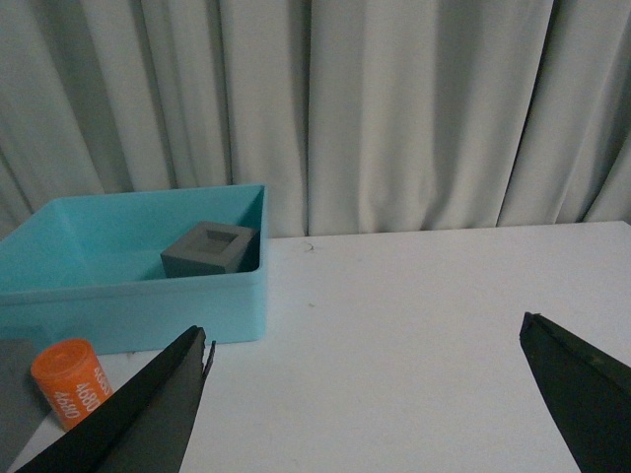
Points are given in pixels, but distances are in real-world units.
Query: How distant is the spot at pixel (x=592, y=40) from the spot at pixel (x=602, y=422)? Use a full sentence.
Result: Measured point to point, the spot at pixel (x=602, y=422) and the spot at pixel (x=592, y=40) are 58.2 cm apart.
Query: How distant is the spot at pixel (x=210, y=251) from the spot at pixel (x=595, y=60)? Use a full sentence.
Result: Measured point to point, the spot at pixel (x=595, y=60) and the spot at pixel (x=210, y=251) are 55.0 cm apart.
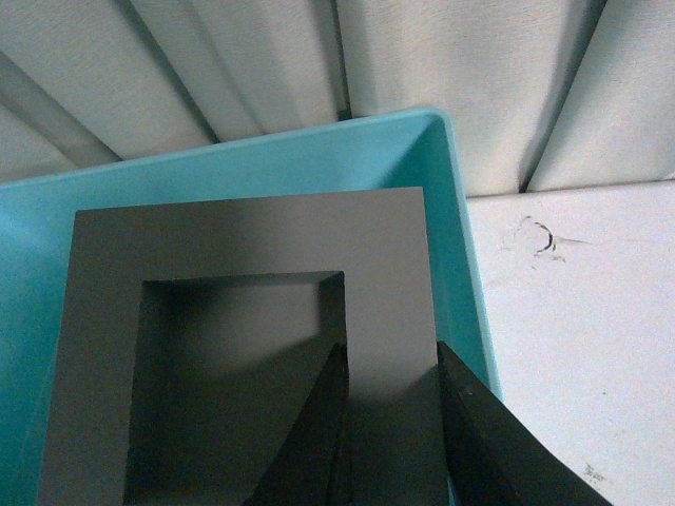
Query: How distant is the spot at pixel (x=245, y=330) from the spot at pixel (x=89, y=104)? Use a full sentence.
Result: Measured point to point, the spot at pixel (x=89, y=104) and the spot at pixel (x=245, y=330) are 18.2 cm apart.
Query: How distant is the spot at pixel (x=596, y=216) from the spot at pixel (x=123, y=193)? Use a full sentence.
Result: Measured point to point, the spot at pixel (x=123, y=193) and the spot at pixel (x=596, y=216) are 31.9 cm apart.
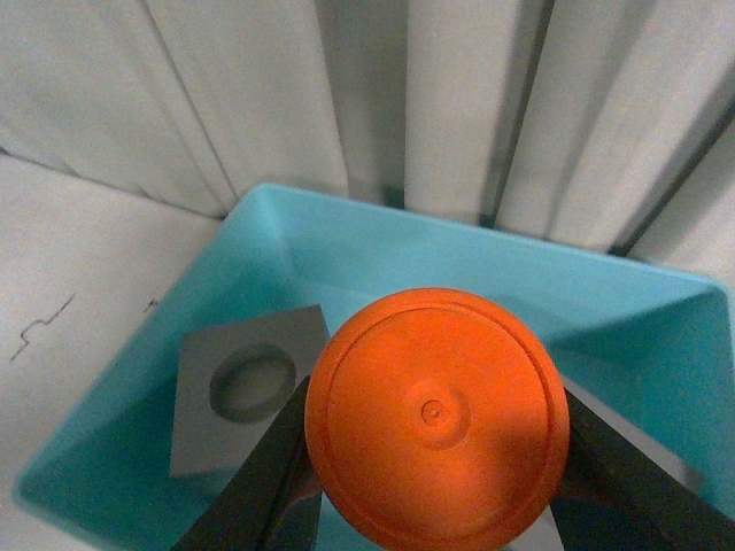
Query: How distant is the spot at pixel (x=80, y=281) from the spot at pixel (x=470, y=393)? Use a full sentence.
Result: Measured point to point, the spot at pixel (x=470, y=393) and the spot at pixel (x=80, y=281) are 46.3 cm apart.
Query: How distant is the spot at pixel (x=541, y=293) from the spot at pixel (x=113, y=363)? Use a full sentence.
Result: Measured point to point, the spot at pixel (x=113, y=363) and the spot at pixel (x=541, y=293) are 27.6 cm apart.
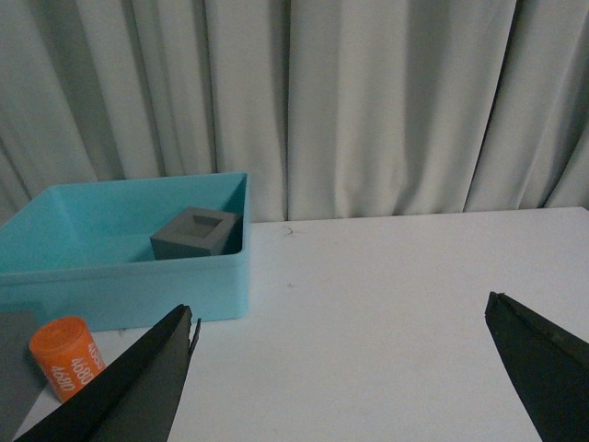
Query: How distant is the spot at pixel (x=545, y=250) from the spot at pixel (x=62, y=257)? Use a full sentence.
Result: Measured point to point, the spot at pixel (x=62, y=257) and the spot at pixel (x=545, y=250) are 76.1 cm apart.
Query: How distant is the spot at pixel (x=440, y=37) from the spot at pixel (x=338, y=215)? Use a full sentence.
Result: Measured point to point, the spot at pixel (x=338, y=215) and the spot at pixel (x=440, y=37) are 31.6 cm apart.
